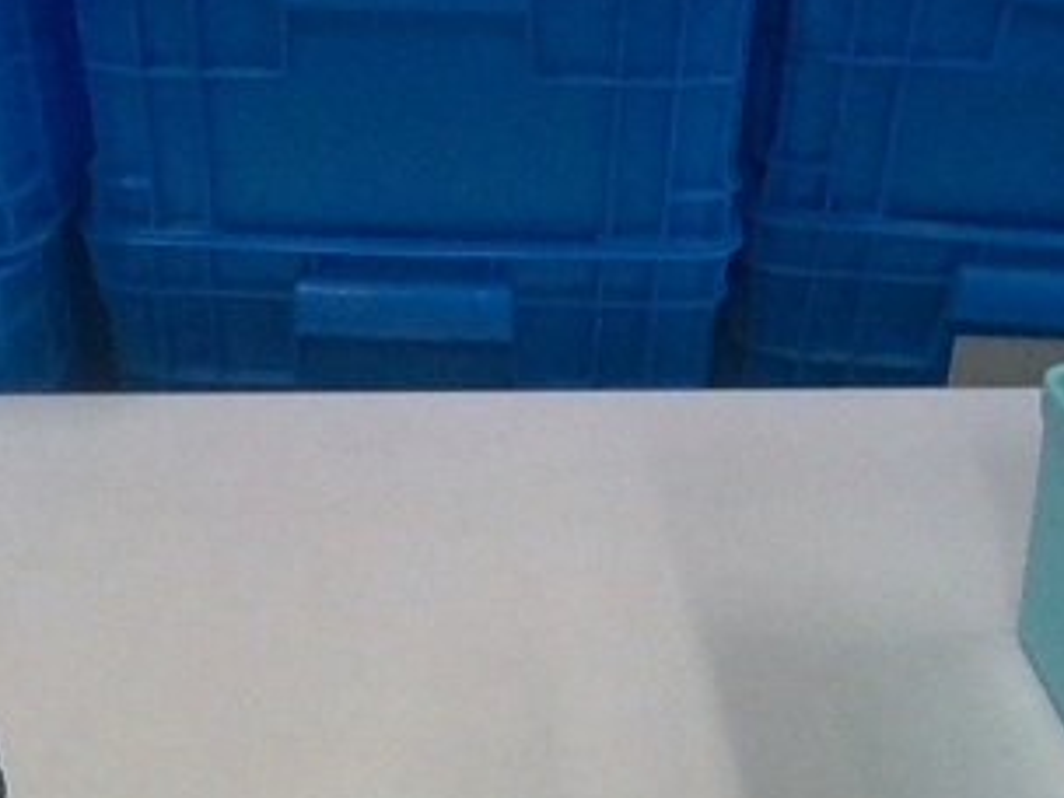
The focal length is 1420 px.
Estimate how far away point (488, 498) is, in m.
0.561
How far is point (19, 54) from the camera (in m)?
0.601
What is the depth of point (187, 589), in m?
0.512
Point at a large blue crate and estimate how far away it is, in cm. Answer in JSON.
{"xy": [498, 57], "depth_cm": 60.7}
